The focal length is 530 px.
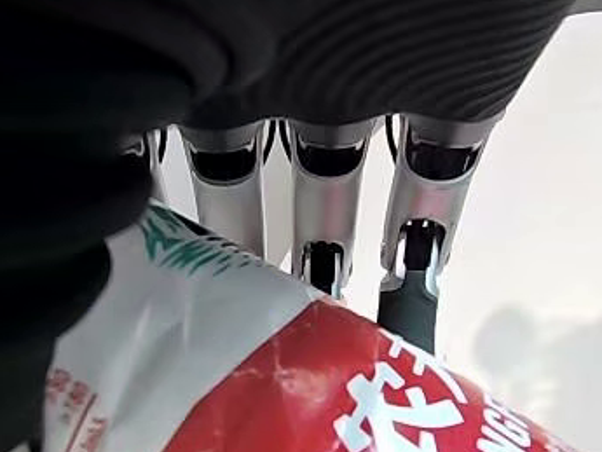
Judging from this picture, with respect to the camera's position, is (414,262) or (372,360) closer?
(372,360)

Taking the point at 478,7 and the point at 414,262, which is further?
the point at 414,262

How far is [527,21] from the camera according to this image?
0.07m

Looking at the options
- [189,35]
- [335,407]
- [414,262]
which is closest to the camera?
[189,35]

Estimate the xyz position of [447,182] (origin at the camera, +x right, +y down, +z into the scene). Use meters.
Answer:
(0.033, -0.009, 0.124)

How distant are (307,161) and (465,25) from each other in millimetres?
65

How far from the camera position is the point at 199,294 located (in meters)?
0.09

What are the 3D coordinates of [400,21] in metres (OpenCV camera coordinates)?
(0.012, -0.024, 0.067)

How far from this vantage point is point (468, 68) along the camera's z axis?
0.08 meters

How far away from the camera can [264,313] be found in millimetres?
84

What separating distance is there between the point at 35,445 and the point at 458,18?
80mm

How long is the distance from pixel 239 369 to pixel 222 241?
0.095 feet

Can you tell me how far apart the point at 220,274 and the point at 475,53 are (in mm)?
50

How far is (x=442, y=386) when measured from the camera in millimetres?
82

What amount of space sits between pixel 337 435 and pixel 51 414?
1.67 inches

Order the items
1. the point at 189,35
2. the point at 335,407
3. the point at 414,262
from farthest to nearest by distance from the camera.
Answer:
the point at 414,262 > the point at 335,407 > the point at 189,35

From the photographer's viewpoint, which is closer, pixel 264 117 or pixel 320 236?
pixel 264 117

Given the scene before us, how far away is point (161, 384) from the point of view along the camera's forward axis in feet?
0.25

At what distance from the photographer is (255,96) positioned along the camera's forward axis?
0.08 meters

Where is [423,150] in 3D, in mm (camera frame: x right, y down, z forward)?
(26, -15, 117)

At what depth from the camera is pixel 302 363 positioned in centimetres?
7.9

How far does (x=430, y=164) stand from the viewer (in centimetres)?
12.0
